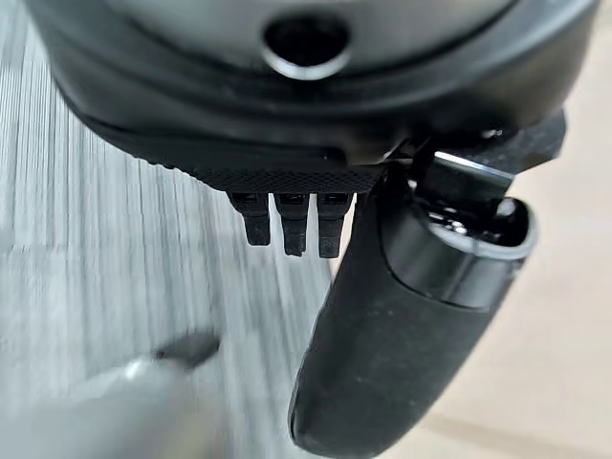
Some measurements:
Of the surface at <414, 298> and the surface at <209, 364>, the one nearer the lens is the surface at <414, 298>.
Of the surface at <363, 215> and the surface at <23, 175>, the one nearer the lens is the surface at <363, 215>.
Of the surface at <364, 407> and the surface at <264, 270>, the one nearer the lens is the surface at <364, 407>.
From the look of it, the surface at <129, 243> is 20.9 inches from the camera.
The surface at <23, 175> and the surface at <363, 215> are 26.4 inches apart.
